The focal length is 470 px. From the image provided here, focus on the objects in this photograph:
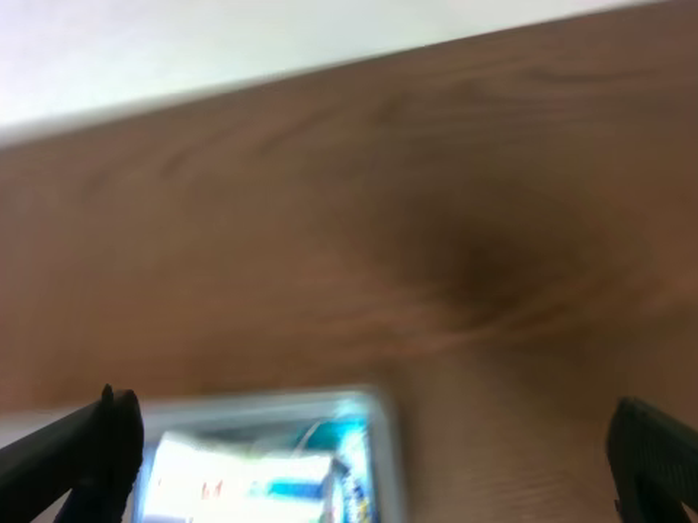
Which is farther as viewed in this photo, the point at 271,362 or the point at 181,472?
the point at 271,362

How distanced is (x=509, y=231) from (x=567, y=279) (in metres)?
0.07

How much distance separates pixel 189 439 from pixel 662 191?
46.3cm

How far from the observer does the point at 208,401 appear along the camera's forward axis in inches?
15.74

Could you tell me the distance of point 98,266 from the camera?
1.564ft

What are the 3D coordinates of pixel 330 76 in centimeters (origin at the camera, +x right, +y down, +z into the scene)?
(-2.0, -21.1, 53.7)

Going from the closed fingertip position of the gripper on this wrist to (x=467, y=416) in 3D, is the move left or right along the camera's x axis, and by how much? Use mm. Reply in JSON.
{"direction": "right", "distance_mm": 87}

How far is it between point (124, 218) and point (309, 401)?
10.95 inches

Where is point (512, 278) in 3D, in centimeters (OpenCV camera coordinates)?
(14.2, 1.4, 40.0)

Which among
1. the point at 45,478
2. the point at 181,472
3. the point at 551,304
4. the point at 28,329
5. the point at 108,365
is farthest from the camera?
the point at 28,329

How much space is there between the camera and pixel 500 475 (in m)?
0.34

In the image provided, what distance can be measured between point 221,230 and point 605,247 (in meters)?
0.36

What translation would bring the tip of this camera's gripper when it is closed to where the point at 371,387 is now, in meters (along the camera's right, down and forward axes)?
(0.014, 0.067, 0.287)

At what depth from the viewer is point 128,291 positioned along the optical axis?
459 mm

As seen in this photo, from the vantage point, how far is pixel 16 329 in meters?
0.46

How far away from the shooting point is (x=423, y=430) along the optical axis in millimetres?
360

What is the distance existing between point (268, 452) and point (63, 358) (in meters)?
0.23

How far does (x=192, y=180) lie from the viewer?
1.649 ft

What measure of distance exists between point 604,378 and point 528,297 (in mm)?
84

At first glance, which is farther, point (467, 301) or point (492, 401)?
point (467, 301)

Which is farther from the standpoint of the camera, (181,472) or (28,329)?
(28,329)

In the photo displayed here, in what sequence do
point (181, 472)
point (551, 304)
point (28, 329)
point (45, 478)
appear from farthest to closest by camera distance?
point (28, 329) > point (551, 304) > point (181, 472) > point (45, 478)

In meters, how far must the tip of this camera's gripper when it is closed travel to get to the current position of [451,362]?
0.30

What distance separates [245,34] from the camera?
47.7 cm

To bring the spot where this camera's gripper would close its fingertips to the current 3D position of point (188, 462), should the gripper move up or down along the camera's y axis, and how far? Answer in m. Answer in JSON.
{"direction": "down", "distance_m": 0.100}

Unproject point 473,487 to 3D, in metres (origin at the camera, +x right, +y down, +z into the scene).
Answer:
(0.091, 0.165, 0.338)

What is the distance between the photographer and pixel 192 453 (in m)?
0.32
